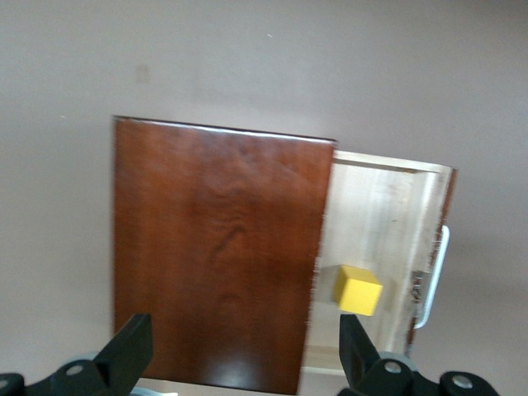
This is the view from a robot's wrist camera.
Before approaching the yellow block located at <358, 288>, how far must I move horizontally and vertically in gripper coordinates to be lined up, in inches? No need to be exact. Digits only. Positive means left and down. -5, 3
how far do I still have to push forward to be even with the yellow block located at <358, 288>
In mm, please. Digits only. 263
